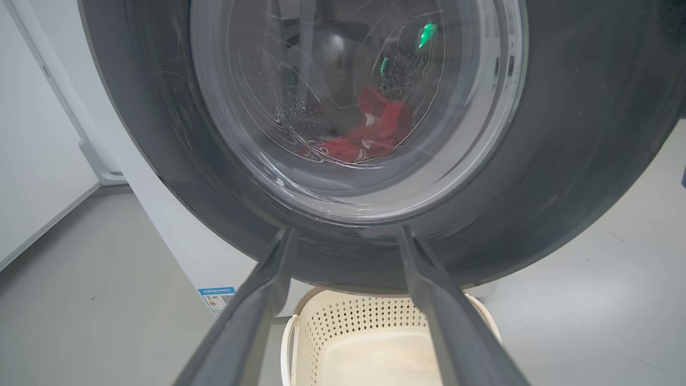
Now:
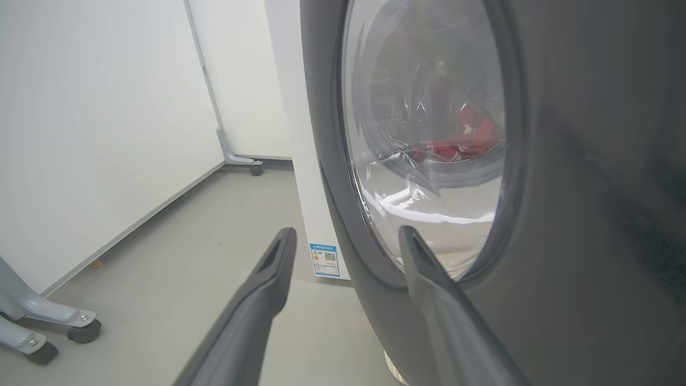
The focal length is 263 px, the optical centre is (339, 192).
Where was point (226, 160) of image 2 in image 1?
[101, 180]
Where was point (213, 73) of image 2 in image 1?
[57, 72]
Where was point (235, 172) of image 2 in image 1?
[117, 194]
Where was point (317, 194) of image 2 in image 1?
[184, 229]
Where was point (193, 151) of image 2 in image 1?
[46, 178]
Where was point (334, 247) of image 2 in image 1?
[232, 288]
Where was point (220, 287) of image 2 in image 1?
[91, 361]
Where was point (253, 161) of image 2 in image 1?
hidden
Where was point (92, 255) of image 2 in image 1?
out of view
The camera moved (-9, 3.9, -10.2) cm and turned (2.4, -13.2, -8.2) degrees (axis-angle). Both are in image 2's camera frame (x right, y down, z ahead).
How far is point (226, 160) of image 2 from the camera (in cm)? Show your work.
Same point in image 1: (101, 180)
Lens distortion: too large to triangulate
Depth: about 117.4 cm
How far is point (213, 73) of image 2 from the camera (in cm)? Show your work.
Same point in image 1: (57, 72)
Lens distortion: too large to triangulate
Depth: about 97.0 cm
